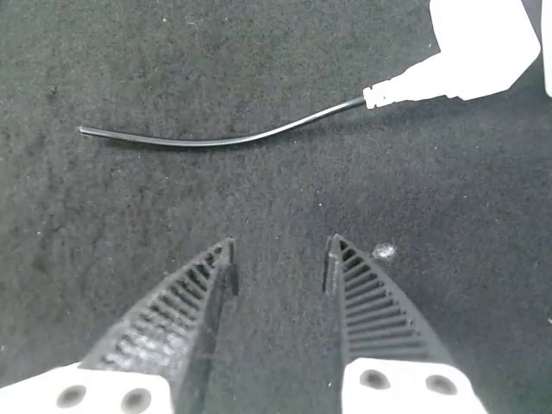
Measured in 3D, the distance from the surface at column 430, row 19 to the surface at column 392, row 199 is 8 cm.
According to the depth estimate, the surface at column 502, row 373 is 14 cm from the camera.
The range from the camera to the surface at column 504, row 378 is 14 cm.
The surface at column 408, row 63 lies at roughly 17 cm from the camera.
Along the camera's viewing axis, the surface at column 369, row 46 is 17 cm out.
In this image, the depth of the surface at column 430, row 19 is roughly 17 cm.
